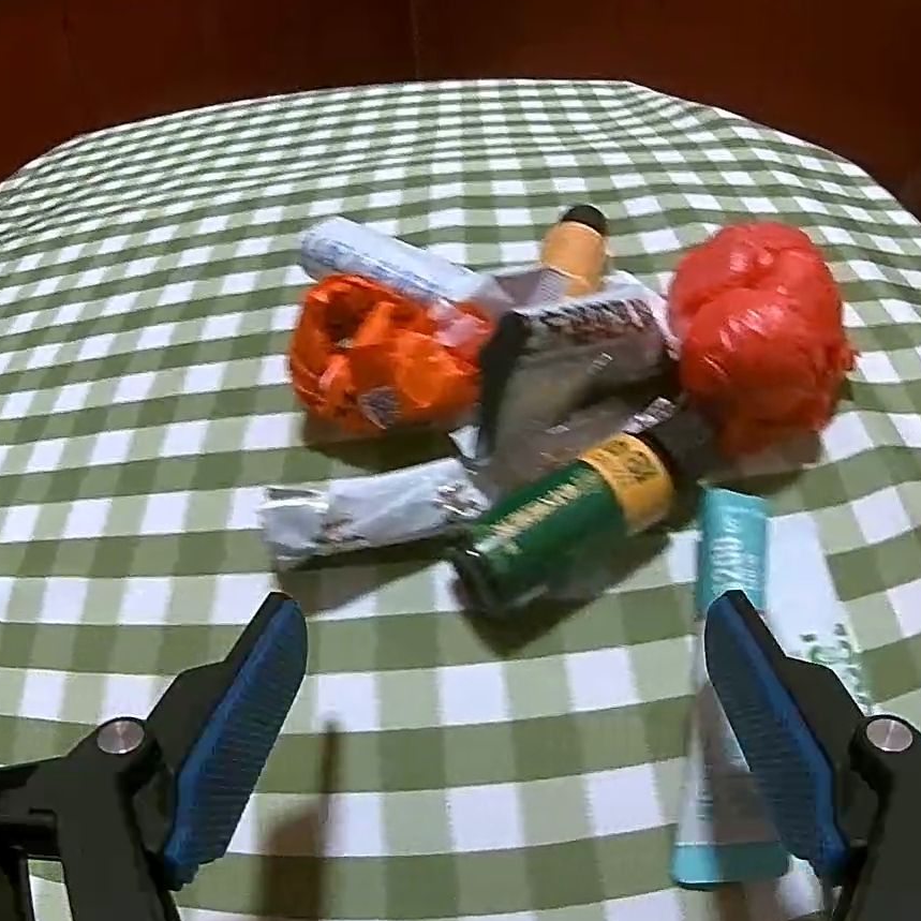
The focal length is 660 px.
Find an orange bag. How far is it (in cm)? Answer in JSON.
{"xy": [367, 359], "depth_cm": 16.4}
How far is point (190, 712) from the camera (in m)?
0.077
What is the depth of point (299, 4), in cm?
131.7
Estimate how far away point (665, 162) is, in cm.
31.0
